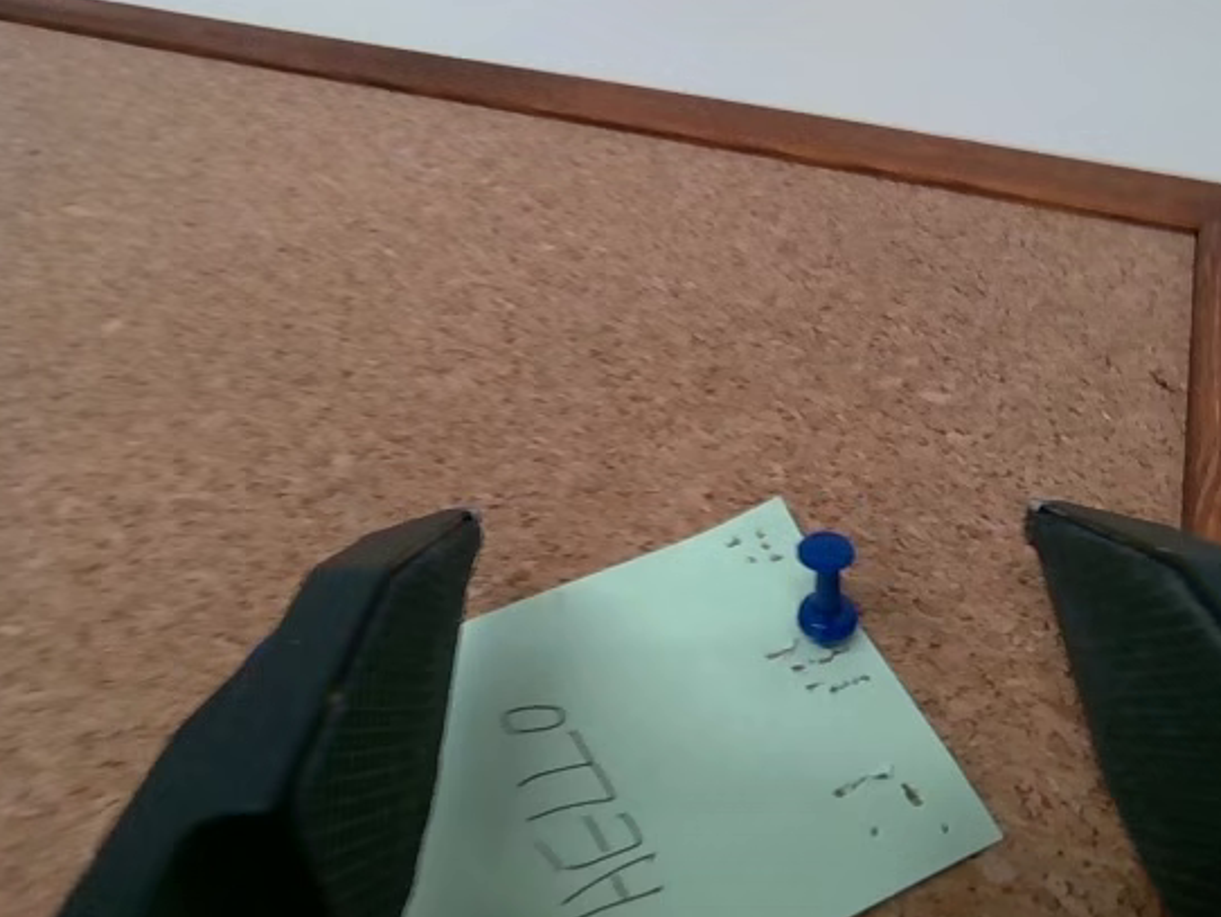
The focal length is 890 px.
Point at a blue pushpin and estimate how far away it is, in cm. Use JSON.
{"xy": [825, 584], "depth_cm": 10.4}
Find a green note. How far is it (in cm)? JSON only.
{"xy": [679, 816], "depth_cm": 9.5}
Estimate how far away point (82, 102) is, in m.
0.22
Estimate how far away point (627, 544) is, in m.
0.12
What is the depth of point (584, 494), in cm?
12.6
